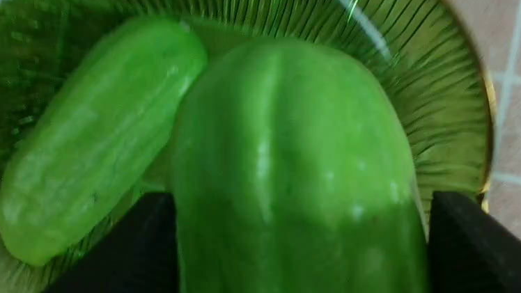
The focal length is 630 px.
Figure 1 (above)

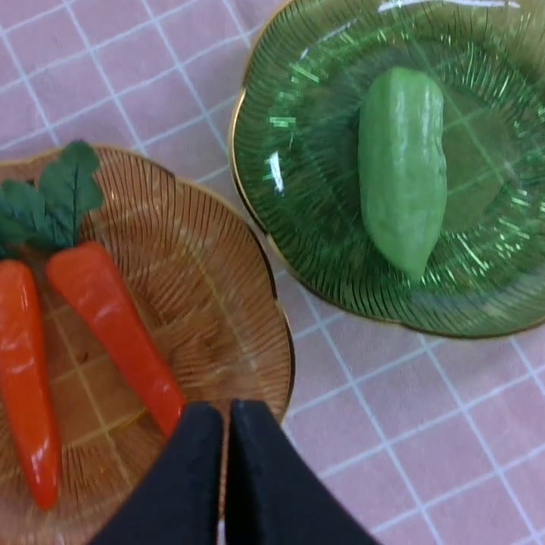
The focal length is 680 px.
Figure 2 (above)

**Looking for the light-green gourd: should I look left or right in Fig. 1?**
left

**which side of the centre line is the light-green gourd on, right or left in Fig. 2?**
right

